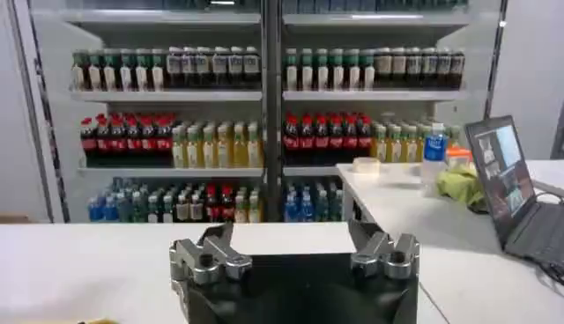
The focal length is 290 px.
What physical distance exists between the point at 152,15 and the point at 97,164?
29.24 inches

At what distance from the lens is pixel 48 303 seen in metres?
0.41

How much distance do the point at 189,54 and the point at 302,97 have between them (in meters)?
0.56

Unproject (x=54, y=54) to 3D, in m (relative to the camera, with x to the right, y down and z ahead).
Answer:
(-1.016, -0.498, 1.267)

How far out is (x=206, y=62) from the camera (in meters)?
1.35

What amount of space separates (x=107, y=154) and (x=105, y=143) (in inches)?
2.29

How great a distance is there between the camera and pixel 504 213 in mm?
595

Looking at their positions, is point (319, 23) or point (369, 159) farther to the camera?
point (319, 23)

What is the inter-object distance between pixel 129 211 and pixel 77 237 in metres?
0.90

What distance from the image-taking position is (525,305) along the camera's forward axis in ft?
1.36

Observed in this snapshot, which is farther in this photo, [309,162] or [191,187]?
[191,187]

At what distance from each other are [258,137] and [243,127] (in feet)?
0.31

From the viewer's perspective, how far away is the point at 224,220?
145.5 centimetres

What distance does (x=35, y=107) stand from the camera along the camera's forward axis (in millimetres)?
1895

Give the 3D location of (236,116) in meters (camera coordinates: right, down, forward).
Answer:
(-0.281, -0.291, 1.671)

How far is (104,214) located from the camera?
1.42m

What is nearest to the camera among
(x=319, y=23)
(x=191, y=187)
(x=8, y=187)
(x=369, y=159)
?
(x=369, y=159)

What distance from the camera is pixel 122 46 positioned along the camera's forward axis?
5.182ft

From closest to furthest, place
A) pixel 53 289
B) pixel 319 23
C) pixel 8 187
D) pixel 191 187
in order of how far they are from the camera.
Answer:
pixel 53 289
pixel 319 23
pixel 191 187
pixel 8 187

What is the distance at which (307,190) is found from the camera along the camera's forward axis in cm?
151.7

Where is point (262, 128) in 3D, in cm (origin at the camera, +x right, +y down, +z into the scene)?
(-10.4, -17.5, 129.4)

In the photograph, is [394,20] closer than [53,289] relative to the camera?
No

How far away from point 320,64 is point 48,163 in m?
1.94
